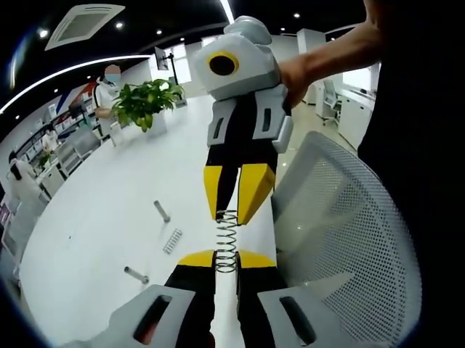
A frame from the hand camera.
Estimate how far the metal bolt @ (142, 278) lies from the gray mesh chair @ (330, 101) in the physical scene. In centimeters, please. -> I get 332.7 centimetres.
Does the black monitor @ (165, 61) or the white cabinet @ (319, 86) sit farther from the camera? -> the white cabinet
